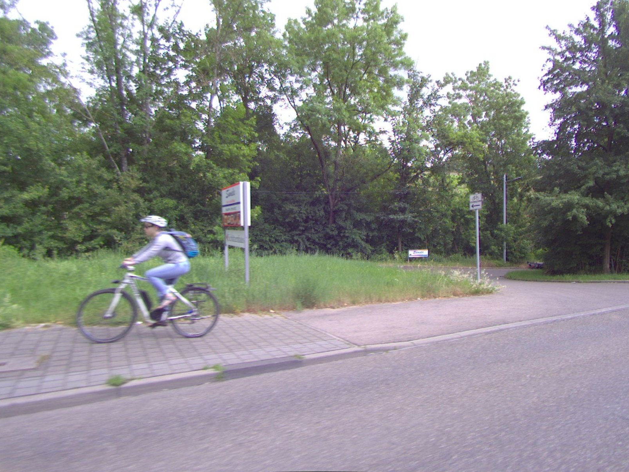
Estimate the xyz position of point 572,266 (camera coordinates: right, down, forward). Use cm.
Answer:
(1344, 155, 1987)

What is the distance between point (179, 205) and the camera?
22.1 m

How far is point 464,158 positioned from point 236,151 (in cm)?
2744

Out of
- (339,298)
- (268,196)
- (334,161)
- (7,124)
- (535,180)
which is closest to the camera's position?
(339,298)

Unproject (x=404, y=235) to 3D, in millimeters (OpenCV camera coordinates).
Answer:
(8796, -56, 37662)

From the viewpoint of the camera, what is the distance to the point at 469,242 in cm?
3999

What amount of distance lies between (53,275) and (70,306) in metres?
1.98

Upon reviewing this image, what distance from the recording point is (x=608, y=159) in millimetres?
17522

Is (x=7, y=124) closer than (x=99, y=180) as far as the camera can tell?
Yes

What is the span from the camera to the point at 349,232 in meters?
36.1

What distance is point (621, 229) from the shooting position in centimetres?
1711

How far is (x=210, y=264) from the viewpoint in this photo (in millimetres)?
5725

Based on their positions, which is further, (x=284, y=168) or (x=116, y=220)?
(x=284, y=168)

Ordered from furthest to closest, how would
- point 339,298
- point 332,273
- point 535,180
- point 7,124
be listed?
point 535,180 → point 7,124 → point 332,273 → point 339,298

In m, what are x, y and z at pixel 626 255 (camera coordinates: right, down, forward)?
(16.59, 0.98, 20.24)

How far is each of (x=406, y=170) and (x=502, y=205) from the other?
395 inches

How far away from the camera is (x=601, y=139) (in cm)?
1805

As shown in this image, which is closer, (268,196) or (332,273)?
(332,273)

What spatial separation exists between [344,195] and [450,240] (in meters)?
12.6

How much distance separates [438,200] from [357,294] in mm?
33277

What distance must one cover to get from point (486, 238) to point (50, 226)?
3583cm

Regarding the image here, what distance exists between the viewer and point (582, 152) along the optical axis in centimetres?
1763

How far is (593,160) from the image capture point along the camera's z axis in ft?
54.8
